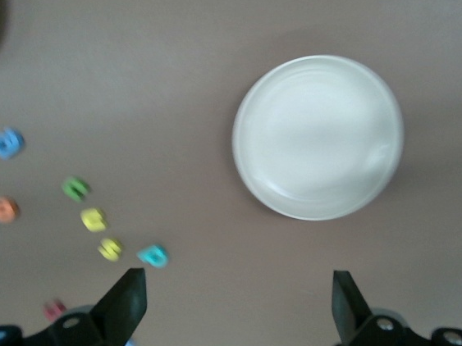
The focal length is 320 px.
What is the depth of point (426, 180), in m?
0.415
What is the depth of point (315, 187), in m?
0.409
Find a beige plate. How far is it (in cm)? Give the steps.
Position in the image: (317, 136)
Endpoints: (317, 55), (317, 220)
Span in pixels = 220 − 55 = 165 px
Physical span ≈ 20.1 cm
Distance = focal length × physical span ÷ span in pixels = 320 × 20.1 ÷ 165 = 39.0 cm
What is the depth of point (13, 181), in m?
0.405
